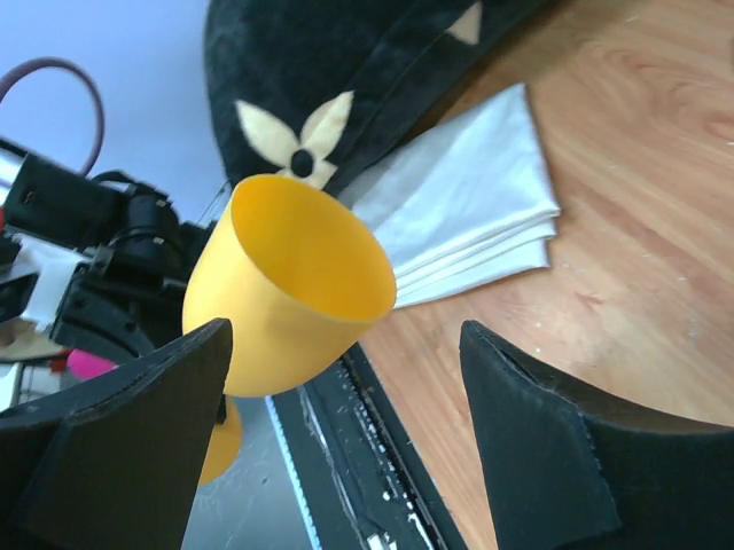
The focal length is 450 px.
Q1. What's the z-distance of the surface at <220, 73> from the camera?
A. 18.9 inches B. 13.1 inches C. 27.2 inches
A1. A

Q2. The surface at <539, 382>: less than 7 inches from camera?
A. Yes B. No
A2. A

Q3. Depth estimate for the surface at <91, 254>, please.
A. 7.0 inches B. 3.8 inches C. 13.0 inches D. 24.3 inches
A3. C

